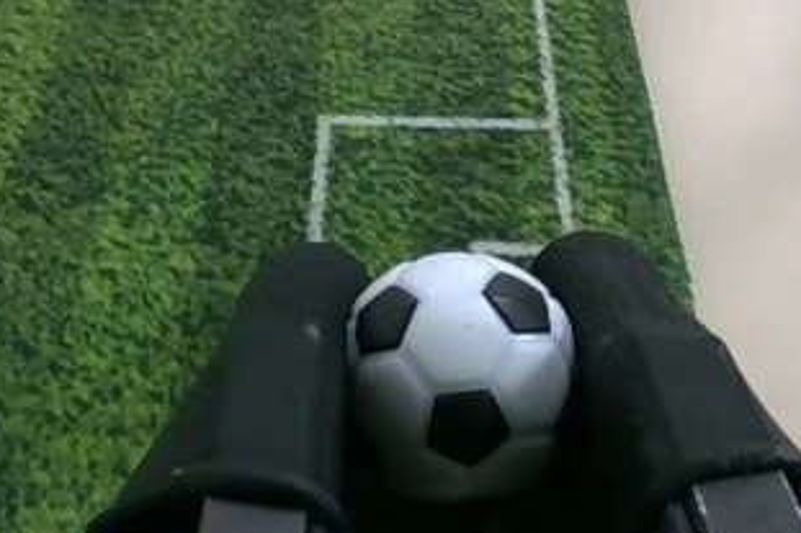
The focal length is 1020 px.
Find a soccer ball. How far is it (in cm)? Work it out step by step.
Location: (459, 338)
Edge pixels: (453, 252), (472, 499)
Span in the image = √((472 − 453)² + (499 − 252)²) = 248 px
Physical span ≈ 2.0 cm
Distance = focal length × physical span / span in the image = 1020 × 2.0 / 248 = 8.2 cm
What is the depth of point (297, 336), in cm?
7.4
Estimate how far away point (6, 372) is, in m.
0.10
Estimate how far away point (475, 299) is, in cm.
8.0
